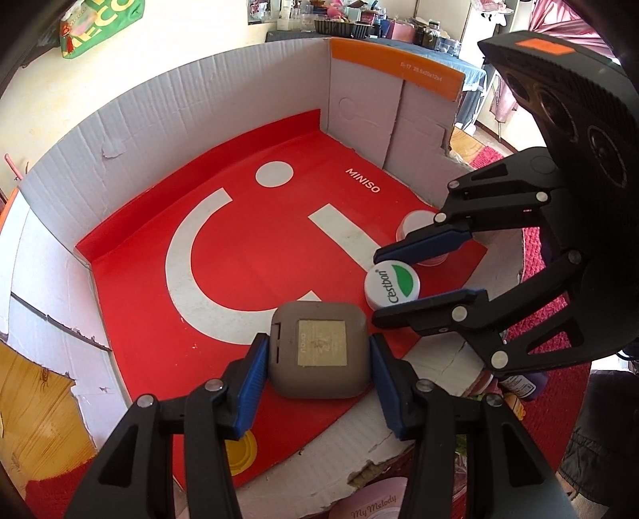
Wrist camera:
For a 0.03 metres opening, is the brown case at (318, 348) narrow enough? No
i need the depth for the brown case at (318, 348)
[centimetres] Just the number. 10.4
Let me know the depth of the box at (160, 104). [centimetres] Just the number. 10.9
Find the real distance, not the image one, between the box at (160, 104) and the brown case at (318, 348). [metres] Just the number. 0.185
